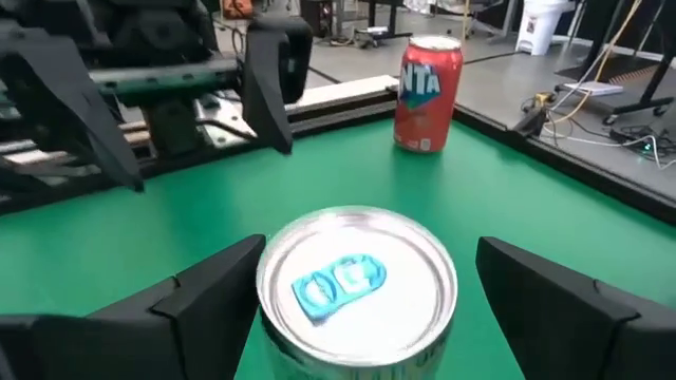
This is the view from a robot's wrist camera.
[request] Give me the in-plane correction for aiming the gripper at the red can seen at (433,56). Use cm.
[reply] right: 8.2 centimetres, then up: 6.2 centimetres
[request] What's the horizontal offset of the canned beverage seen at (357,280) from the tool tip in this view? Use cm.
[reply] left: 0.7 centimetres
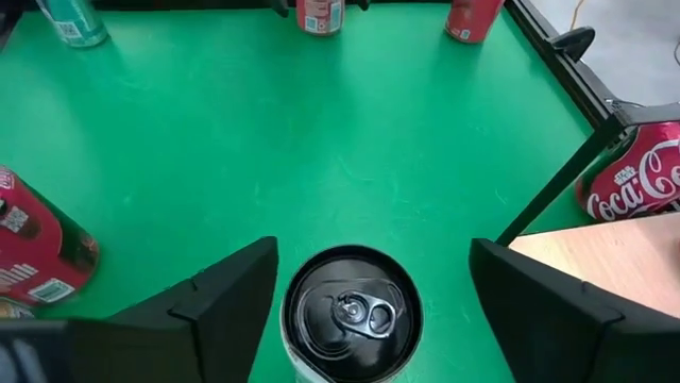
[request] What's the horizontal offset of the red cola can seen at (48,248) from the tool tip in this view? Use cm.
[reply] left: 21.3 centimetres
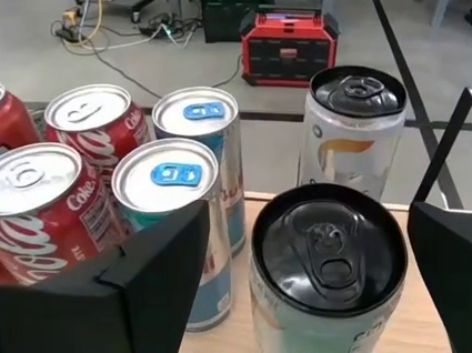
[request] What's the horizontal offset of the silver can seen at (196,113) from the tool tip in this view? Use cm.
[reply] left: 5.9 centimetres
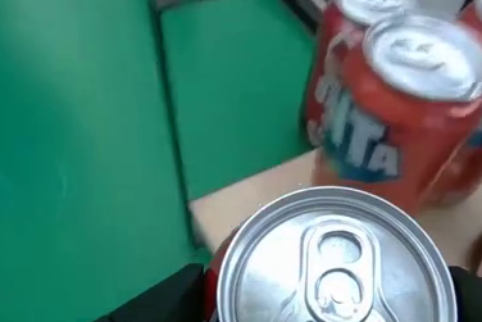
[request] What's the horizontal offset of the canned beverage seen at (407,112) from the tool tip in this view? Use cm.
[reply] right: 3.7 centimetres
